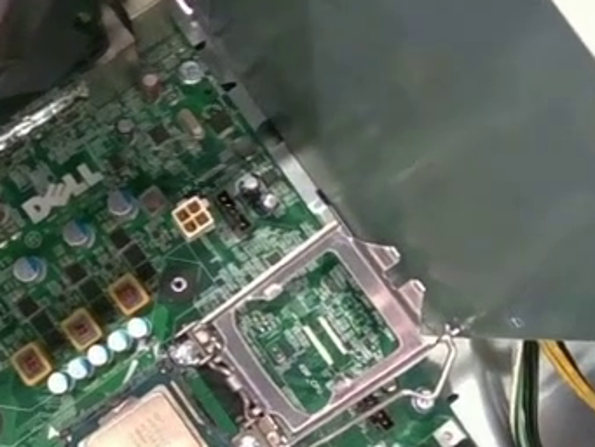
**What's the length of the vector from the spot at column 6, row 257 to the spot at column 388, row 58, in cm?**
Around 13.8 centimeters, point to point.

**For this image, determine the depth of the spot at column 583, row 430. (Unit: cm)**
About 24.3 centimeters from the camera.

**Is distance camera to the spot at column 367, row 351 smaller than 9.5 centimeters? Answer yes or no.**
no

